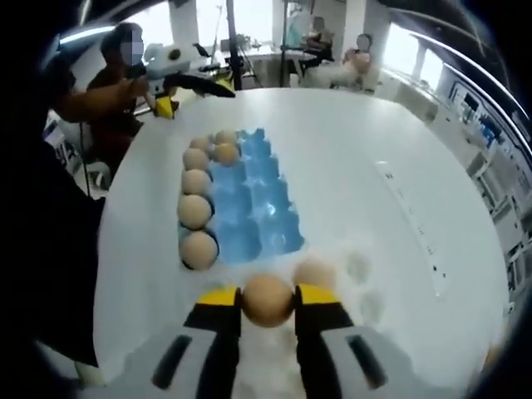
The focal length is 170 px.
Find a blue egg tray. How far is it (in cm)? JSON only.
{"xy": [253, 224], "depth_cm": 19.4}
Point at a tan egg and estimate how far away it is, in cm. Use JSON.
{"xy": [198, 247], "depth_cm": 16.3}
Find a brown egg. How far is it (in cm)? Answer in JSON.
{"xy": [267, 295], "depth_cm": 9.6}
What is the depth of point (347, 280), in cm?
15.9
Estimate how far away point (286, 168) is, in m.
0.29
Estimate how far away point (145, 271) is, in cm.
17.9
